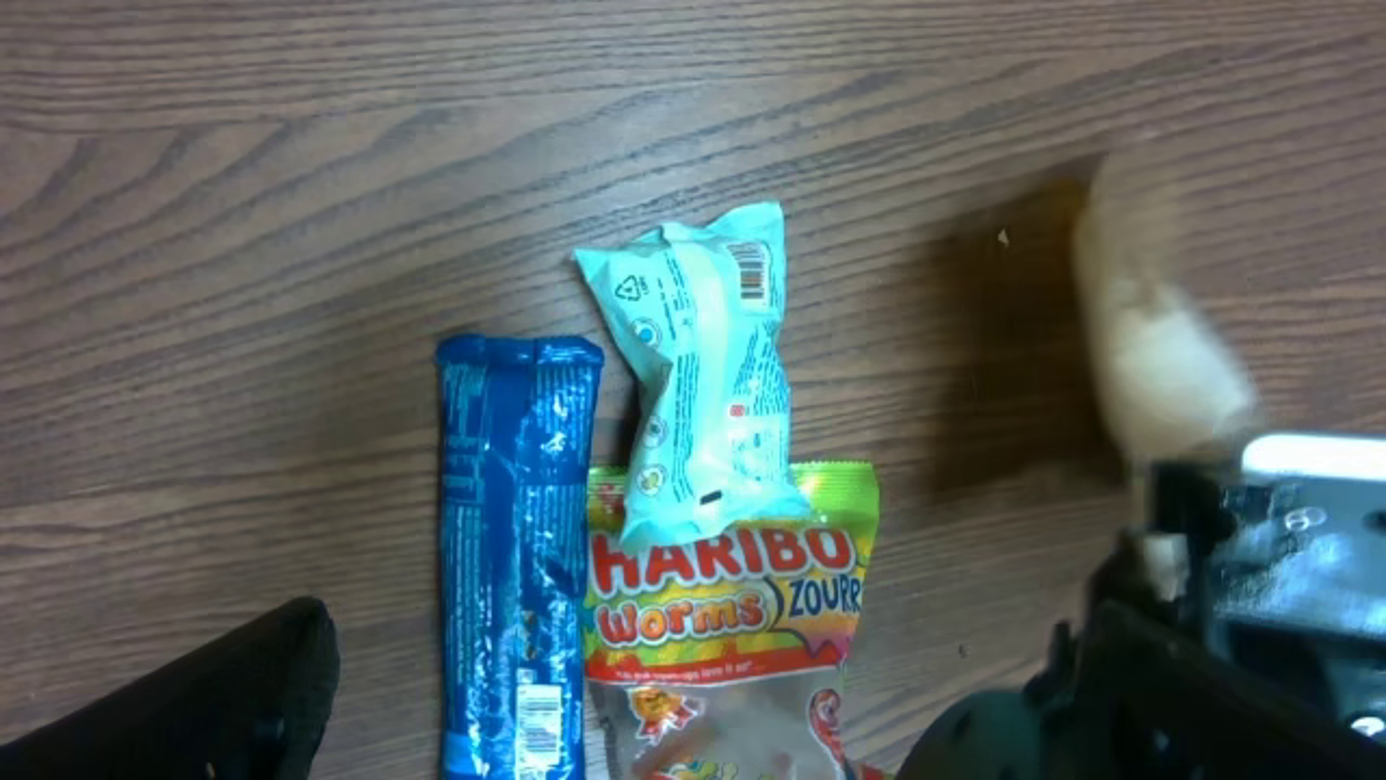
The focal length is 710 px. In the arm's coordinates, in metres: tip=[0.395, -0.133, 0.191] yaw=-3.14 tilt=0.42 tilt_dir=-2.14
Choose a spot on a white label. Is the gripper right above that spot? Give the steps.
White label: at (535, 696)
Where the gripper would land: (584, 432)
Gap right in the image ~ -0.019 m
Gap up in the image ~ -0.103 m
Image right, in the arm's axes = (cos(yaw), sin(yaw)) = (cos(-3.14), sin(-3.14)) = (-1.000, -0.002)
Image up, in the arm's axes = (-sin(yaw), cos(yaw)) = (0.002, -1.000)
Move = gap right * image right + gap up * image up = -0.019 * (-1.000, -0.002) + (-0.103) * (0.002, -1.000) = (0.019, 0.103) m
New position = tip + move = (0.395, -0.133) + (0.019, 0.103) = (0.414, -0.030) m
Distance to move = sqrt(0.019**2 + 0.103**2) = 0.105 m
Lined up (within 0.02 m)? 0.105 >= 0.02, so no
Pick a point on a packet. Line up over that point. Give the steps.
Packet: at (689, 284)
Where the gripper would land: (584, 432)
Gap right in the image ~ 0.037 m
Gap up in the image ~ 0.055 m
Image right, in the arm's axes = (cos(yaw), sin(yaw)) = (cos(-3.14), sin(-3.14)) = (-1.000, -0.002)
Image up, in the arm's axes = (-sin(yaw), cos(yaw)) = (0.002, -1.000)
Move = gap right * image right + gap up * image up = 0.037 * (-1.000, -0.002) + 0.055 * (0.002, -1.000) = (-0.037, -0.055) m
New position = tip + move = (0.395, -0.133) + (-0.037, -0.055) = (0.358, -0.188) m
Distance to move = sqrt((-0.037)**2 + (-0.055)**2) = 0.066 m
Lined up before the move (within 0.02 m)? 0.066 >= 0.02, so no
